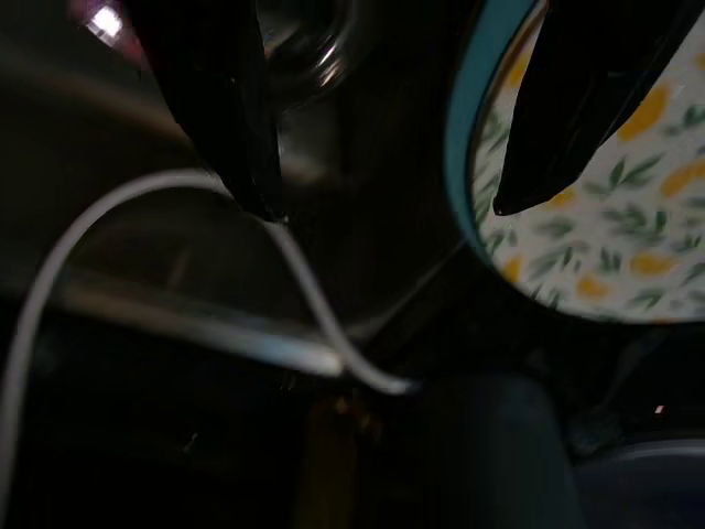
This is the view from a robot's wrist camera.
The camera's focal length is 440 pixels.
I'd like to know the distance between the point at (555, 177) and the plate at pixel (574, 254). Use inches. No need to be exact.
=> 5 in
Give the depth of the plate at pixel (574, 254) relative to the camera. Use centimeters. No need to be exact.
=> 19 cm
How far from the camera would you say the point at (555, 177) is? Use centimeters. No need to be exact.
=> 9 cm
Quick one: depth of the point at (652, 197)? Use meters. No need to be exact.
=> 0.17 m
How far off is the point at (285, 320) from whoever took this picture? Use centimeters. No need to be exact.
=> 36 cm
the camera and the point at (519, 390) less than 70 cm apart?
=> Yes
